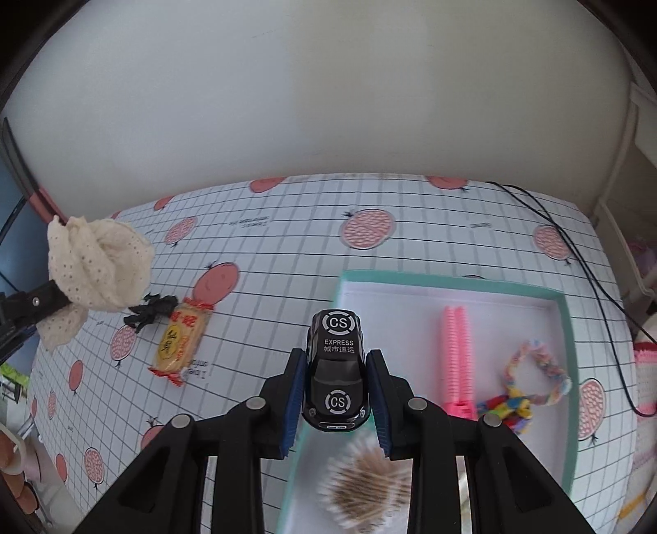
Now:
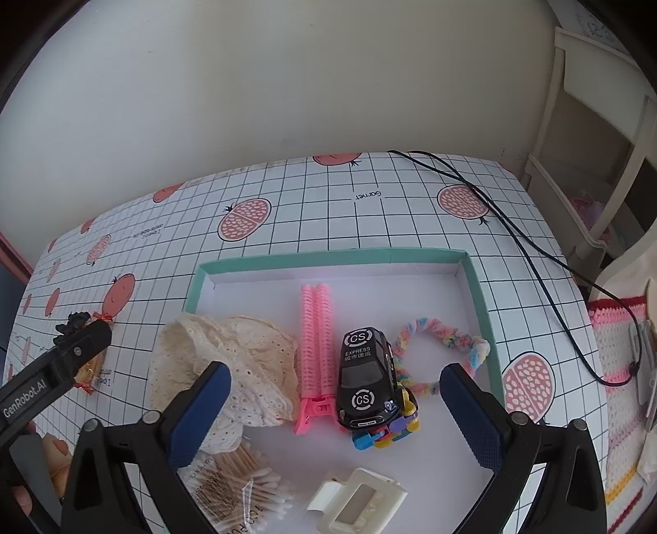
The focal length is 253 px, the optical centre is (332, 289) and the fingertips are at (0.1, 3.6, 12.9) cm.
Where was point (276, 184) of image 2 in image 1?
[395, 198]
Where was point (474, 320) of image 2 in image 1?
[561, 350]
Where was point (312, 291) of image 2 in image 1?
[455, 311]
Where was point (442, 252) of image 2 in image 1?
[544, 290]
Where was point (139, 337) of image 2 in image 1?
[250, 332]
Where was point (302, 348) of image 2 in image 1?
[447, 361]
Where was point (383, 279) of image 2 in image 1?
[499, 306]
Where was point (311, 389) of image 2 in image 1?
[456, 395]
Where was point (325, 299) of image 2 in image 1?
[466, 320]
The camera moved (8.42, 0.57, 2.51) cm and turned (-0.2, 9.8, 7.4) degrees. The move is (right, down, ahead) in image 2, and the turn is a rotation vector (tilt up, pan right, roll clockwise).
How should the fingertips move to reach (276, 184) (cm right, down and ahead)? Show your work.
In image 1: (395, 198)
Lens distortion: too large to triangulate
Depth by eye ≈ 30.4 cm
Right of the camera ≈ -7.3 cm
Down from the camera ≈ -13.7 cm
Offset = (right, down, depth) − fingertips = (-7.3, -13.7, 30.4) − (0.1, 3.6, 12.9) = (-7.4, -17.3, 17.5) cm
Is that point where the fingertips would close? no
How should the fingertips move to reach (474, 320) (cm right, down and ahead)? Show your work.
In image 1: (561, 350)
Lens distortion: too large to triangulate
Depth by eye ≈ 17.0 cm
Right of the camera ≈ 10.8 cm
Down from the camera ≈ 2.4 cm
Offset = (right, down, depth) − fingertips = (10.8, 2.4, 17.0) − (0.1, 3.6, 12.9) = (10.7, -1.2, 4.1) cm
Is that point where the fingertips would close? no
